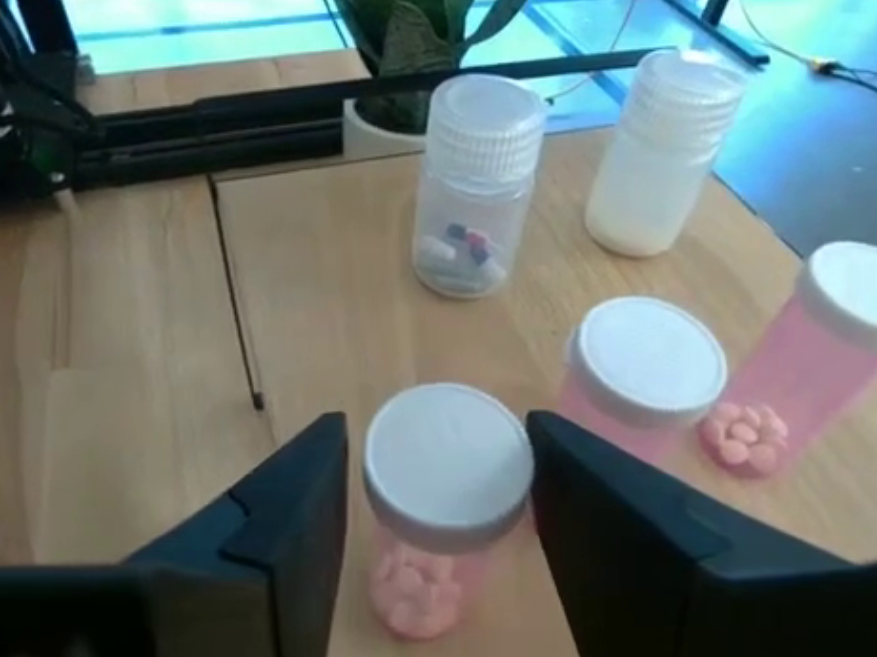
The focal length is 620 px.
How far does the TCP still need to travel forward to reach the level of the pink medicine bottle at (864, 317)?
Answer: 1.6 cm.
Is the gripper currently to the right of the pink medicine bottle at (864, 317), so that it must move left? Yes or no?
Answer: No.
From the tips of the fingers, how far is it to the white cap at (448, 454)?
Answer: 1.5 cm.
